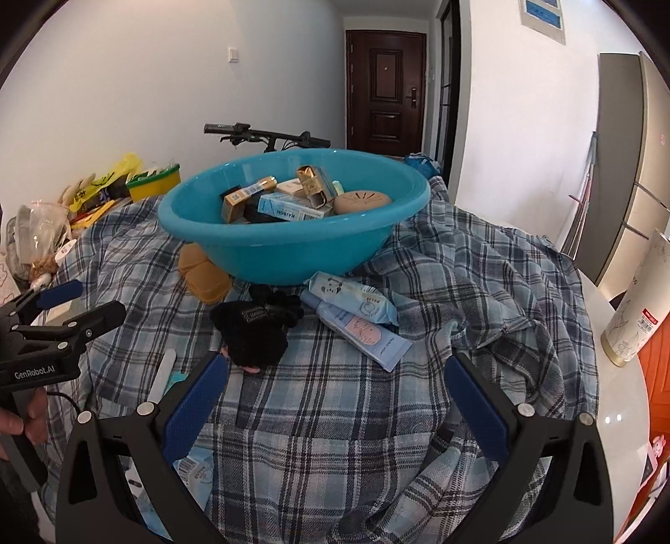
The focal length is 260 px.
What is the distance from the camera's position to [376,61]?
2.785 m

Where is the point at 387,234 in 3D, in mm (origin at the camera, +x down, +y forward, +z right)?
(-48, 266, 57)

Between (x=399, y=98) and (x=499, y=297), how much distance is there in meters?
4.057

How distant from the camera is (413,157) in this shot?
241.3 centimetres

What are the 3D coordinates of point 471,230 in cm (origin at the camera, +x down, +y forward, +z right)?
(-8.1, 37.5, 22.6)

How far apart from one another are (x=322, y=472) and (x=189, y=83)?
131.9 centimetres

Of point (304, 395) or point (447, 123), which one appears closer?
point (304, 395)

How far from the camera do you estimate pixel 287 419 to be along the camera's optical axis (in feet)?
0.550

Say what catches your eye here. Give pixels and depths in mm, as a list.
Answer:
- glove [256,331]: 188 mm

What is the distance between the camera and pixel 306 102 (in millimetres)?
2007

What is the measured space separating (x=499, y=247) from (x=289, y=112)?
6.573 ft

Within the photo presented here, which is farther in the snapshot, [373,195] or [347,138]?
[347,138]

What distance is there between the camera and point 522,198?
4.099 ft

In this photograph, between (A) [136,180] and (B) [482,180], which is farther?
(B) [482,180]

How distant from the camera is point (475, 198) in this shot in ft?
4.491

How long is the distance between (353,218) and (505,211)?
1.638m

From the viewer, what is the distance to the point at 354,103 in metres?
3.329

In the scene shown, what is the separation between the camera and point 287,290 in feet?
0.910
